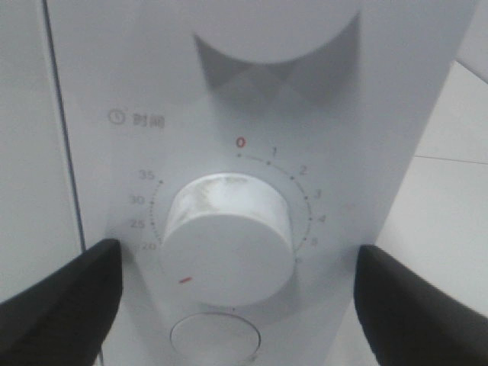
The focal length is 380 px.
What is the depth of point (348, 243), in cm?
12.0
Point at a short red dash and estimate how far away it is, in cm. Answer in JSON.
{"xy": [183, 280], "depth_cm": 10.5}
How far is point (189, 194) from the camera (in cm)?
10.3
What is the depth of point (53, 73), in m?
0.090
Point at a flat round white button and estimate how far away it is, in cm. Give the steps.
Pixel: (214, 335)
Edges: (171, 339), (259, 339)
Size in the image = 259 - 171 = 88 px
Real size ~ 3.4 cm
Depth = focal length * real size / size in the image = 380 * 3.4 / 88 = 14.7 cm
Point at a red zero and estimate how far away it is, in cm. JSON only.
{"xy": [240, 142], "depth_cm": 9.9}
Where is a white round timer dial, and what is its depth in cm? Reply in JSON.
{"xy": [227, 245], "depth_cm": 9.8}
